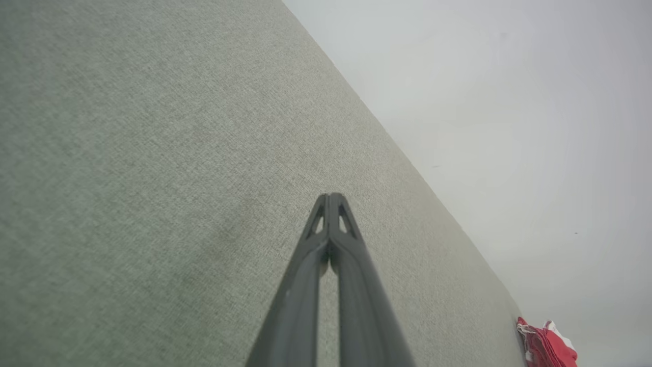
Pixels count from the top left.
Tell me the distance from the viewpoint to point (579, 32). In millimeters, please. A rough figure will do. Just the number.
419
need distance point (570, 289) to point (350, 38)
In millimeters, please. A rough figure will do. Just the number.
1019
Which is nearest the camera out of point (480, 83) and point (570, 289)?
point (480, 83)
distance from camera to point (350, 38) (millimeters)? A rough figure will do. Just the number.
516
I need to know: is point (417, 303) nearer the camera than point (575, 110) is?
Yes.
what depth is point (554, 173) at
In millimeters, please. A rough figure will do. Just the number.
574
